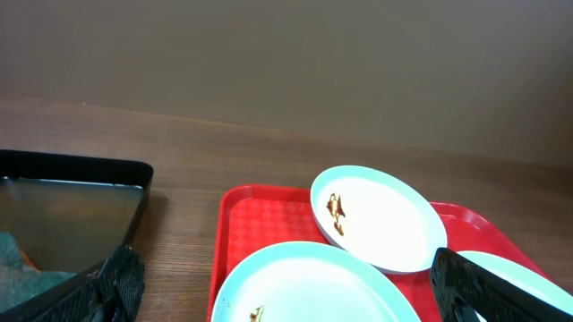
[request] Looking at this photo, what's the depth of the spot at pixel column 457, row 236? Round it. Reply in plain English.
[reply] I'd estimate 42 cm.
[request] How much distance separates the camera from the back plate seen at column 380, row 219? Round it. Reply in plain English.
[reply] About 41 cm.
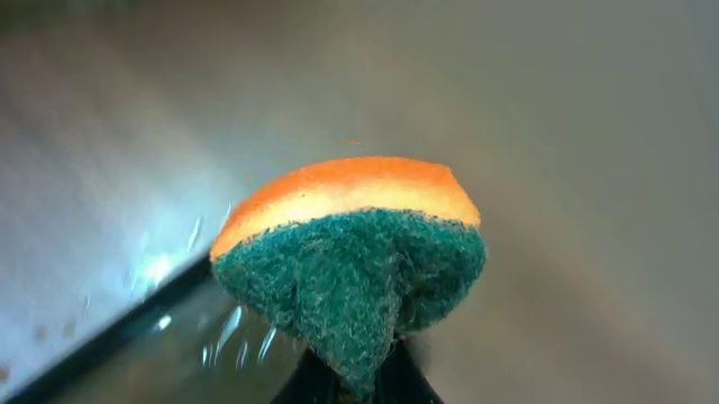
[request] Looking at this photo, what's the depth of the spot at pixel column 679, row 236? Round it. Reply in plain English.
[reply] I'd estimate 36 cm.
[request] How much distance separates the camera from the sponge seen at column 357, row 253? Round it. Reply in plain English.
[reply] About 7 cm.
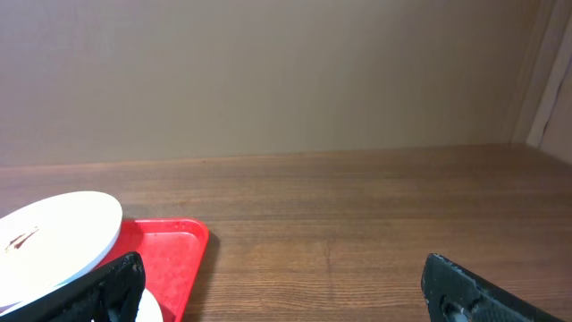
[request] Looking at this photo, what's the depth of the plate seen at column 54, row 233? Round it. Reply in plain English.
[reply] I'd estimate 39 cm.
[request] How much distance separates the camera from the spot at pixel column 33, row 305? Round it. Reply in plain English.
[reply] About 6 cm.
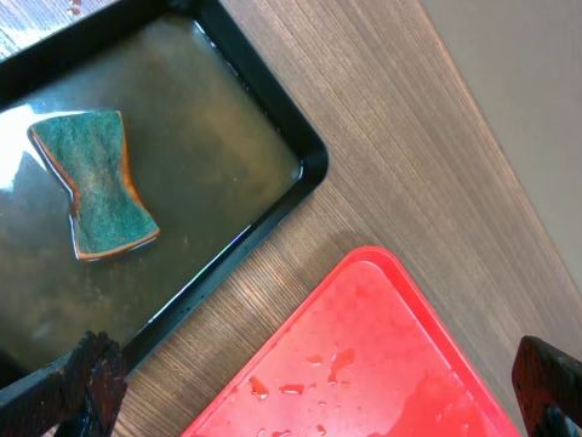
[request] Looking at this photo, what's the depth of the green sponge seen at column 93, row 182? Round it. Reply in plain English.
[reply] I'd estimate 26 cm.
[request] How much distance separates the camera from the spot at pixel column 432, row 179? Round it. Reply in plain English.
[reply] About 44 cm.
